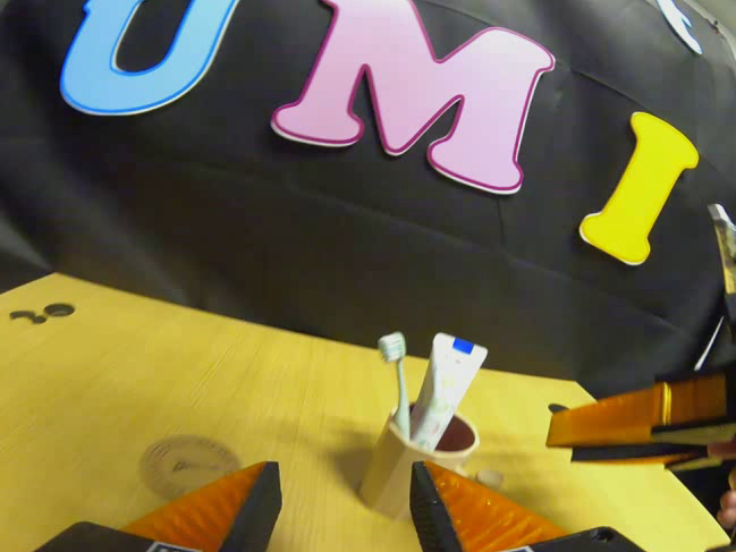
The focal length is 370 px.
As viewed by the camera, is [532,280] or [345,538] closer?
[345,538]

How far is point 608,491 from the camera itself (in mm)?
303

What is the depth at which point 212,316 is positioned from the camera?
0.58 meters

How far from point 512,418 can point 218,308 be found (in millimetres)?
512

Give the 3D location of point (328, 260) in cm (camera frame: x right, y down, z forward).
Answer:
(-5.9, -2.7, 53.6)

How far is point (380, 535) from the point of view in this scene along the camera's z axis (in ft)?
0.72

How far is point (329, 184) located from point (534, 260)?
0.35 meters

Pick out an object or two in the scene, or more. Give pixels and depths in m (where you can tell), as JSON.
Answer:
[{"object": "beige cup", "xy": [389, 470], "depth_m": 0.243}, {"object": "round brown coaster", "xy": [189, 463], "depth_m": 0.250}, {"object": "pale green toothbrush", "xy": [399, 381], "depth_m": 0.266}, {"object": "wooden desktop", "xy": [3, 422]}, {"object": "white toothpaste tube", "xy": [448, 388], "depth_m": 0.265}]

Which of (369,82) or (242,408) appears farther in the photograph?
(369,82)

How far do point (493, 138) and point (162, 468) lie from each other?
0.59 m

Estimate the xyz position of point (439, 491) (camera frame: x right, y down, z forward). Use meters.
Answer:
(0.027, 0.088, 0.109)

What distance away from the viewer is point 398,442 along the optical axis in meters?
0.24

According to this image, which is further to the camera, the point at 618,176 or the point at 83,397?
the point at 618,176

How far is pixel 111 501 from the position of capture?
0.17m

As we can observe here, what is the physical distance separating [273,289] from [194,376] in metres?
0.21

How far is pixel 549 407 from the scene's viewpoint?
20.67 inches

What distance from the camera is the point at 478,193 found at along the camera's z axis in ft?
1.64

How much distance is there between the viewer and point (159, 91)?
1.265ft
